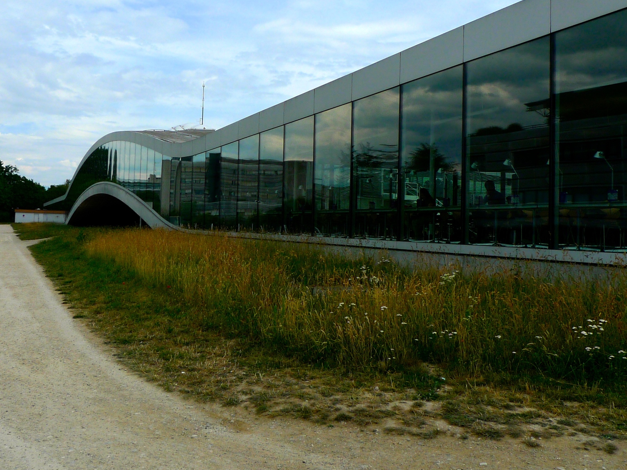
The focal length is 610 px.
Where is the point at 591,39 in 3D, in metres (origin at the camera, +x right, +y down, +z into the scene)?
(4.42, -3.15, 10.31)

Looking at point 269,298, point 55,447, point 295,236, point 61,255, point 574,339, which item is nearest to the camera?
point 55,447

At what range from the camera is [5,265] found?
1990 cm

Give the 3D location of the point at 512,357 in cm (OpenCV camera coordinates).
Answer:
(198, 123, 663)

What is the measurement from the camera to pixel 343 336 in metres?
7.01

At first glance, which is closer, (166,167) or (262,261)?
(262,261)

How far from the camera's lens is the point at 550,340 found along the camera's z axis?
6.79 meters

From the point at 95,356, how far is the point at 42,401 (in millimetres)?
1839

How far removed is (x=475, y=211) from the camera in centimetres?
1237

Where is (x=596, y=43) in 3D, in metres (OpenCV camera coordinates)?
(4.46, -3.06, 10.24)

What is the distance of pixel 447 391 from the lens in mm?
5936

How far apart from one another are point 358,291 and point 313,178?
10404 mm

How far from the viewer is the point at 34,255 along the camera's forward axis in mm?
25476

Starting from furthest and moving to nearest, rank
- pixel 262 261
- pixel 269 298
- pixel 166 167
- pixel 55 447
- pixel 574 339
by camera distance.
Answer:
1. pixel 166 167
2. pixel 262 261
3. pixel 269 298
4. pixel 574 339
5. pixel 55 447

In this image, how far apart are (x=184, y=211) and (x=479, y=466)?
25.8 metres

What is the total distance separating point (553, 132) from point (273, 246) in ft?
20.8

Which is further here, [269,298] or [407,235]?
[407,235]

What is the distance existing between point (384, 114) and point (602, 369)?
32.0ft

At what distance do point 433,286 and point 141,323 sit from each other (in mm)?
4271

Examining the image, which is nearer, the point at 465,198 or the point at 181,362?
the point at 181,362

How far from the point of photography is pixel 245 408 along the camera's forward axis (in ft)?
18.2

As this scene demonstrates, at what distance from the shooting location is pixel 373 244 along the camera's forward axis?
15085 millimetres

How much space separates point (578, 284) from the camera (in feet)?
27.6
